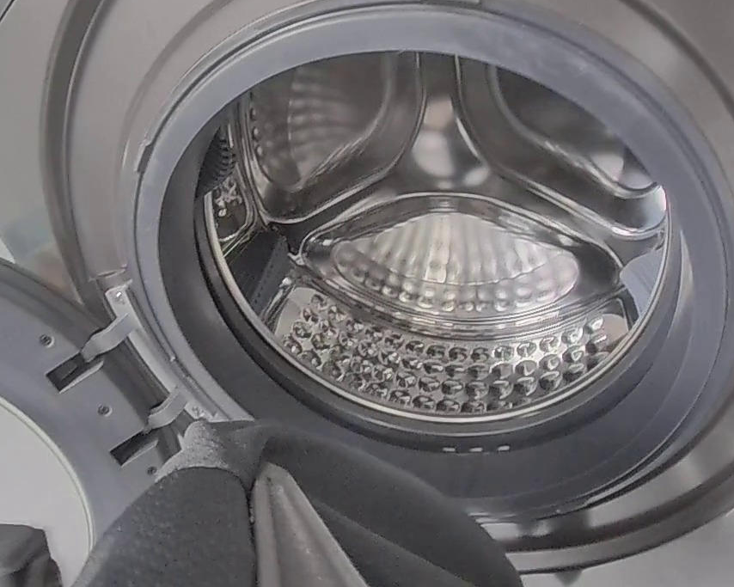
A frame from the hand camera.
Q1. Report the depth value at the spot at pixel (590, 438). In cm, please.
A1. 27.4

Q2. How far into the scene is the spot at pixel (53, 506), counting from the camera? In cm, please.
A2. 26.8

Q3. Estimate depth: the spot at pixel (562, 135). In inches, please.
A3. 16.5

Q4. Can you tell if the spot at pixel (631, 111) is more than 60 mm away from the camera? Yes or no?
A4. yes

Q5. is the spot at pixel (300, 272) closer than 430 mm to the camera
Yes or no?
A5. no

